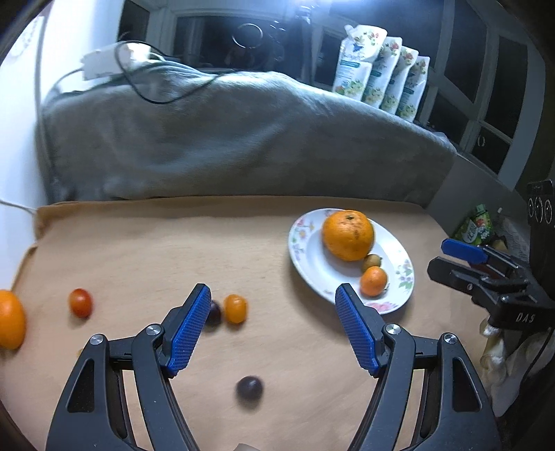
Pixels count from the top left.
Operator: From this vantage point, how far off is the spot at pixel (352, 406)?
Robot: about 14.0 cm
Operator: Give an estimate of the distance between the spot at pixel (174, 132) and the spot at pixel (180, 375).
Robot: about 27.2 cm
Operator: For this image, determine the depth of the spot at pixel (373, 316).
Robot: about 7.9 cm
Operator: How far is the spot at pixel (189, 186) located from the spot at pixel (218, 126)?
Robot: about 9.1 cm
Operator: Compute the depth of the spot at pixel (174, 132) in camera coordinates.
Robot: about 23.0 cm
Operator: Say the depth of the spot at pixel (291, 357).
Robot: about 17.8 cm
Operator: At what distance from the camera does the spot at pixel (218, 126) appear?
Robot: about 24.4 cm
